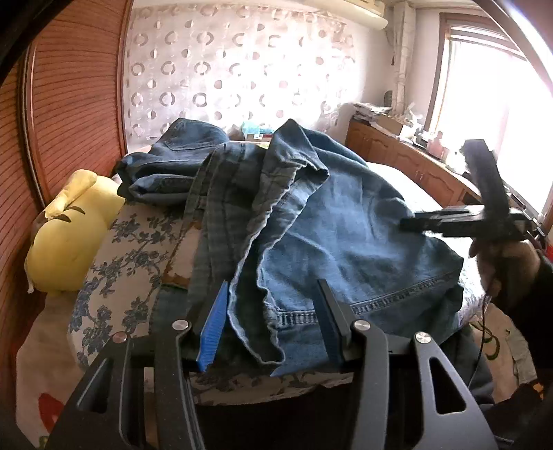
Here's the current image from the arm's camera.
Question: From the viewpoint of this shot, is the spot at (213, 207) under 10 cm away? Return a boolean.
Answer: false

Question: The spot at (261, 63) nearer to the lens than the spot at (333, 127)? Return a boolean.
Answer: true

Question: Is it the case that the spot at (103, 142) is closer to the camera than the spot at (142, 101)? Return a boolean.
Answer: true

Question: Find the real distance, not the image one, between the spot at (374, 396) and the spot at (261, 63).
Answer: approximately 225 cm

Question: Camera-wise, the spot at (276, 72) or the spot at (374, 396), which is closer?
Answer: the spot at (374, 396)

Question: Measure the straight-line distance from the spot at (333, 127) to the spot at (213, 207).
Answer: approximately 235 cm

